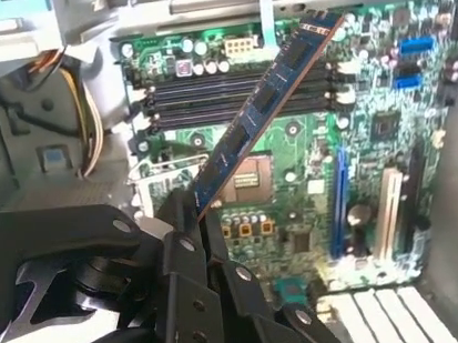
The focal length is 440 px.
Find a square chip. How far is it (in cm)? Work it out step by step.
Pixel: (386, 122)
Edges: (370, 126), (398, 126)
Span in the image = 398 - 370 = 28 px
Physical span ≈ 2.2 cm
Depth = focal length * physical span / span in the image = 440 * 2.2 / 28 = 34.6 cm
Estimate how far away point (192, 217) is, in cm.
14.6
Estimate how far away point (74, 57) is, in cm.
29.3
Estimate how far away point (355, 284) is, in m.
0.416
